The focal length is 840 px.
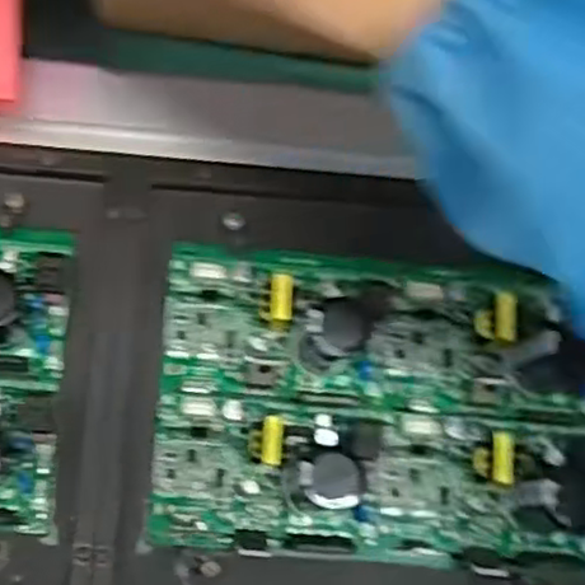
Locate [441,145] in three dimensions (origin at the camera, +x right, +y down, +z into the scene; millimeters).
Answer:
(43, -43, 272)

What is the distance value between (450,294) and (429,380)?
4.5cm

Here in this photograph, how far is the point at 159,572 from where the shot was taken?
0.39 meters

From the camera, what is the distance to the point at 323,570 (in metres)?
0.40

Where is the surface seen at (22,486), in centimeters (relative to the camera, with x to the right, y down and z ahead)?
(-13.0, 9.3, 38.6)

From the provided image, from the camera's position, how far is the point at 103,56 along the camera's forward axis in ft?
1.45

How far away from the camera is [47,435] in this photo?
0.39 metres

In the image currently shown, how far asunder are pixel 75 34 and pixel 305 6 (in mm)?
202

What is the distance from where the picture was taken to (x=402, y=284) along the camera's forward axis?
0.45 m

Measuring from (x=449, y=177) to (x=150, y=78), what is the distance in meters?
0.22

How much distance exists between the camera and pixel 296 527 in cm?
40.2

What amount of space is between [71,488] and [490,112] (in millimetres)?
250

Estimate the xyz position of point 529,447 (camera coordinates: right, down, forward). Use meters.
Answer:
(0.116, 0.078, 0.431)

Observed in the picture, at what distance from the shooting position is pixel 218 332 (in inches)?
16.71

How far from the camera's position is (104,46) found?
0.44 meters

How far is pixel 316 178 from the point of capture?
440mm

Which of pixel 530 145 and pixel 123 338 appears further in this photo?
pixel 123 338

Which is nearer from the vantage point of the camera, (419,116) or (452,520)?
(419,116)

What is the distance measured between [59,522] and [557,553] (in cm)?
24.1

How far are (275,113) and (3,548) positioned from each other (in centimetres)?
25.4
